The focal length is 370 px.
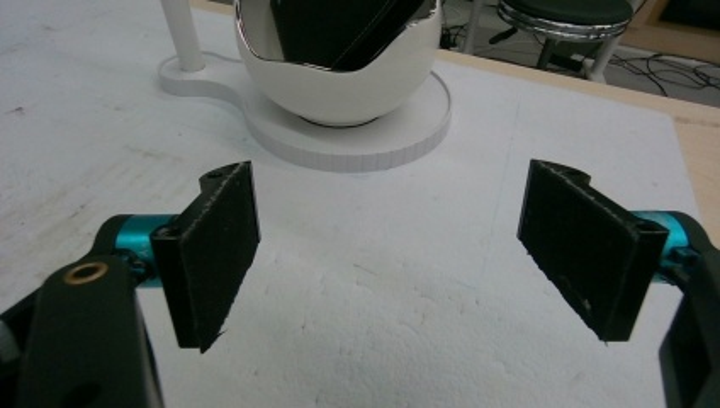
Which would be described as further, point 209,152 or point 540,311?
point 209,152

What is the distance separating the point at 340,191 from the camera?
0.239 meters

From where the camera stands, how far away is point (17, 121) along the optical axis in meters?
0.280

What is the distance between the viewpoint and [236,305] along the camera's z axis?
18.1cm

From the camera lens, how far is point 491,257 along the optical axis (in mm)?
206

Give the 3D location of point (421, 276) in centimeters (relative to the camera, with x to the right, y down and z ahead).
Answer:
(3.3, 3.9, 19.6)

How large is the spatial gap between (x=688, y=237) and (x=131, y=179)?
0.273 m

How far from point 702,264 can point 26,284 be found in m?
0.261

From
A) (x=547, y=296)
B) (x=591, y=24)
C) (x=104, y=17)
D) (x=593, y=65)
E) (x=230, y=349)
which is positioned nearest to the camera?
(x=230, y=349)

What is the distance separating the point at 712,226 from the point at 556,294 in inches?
5.53

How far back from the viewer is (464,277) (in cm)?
19.6

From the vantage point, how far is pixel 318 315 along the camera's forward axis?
178mm

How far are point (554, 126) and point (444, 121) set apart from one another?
0.099 metres

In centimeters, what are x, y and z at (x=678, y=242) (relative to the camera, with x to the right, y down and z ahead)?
(6.8, 0.8, 7.8)

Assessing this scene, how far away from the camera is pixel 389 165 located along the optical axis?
0.835 ft

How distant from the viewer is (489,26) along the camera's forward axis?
207.9 cm

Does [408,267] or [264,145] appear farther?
[264,145]
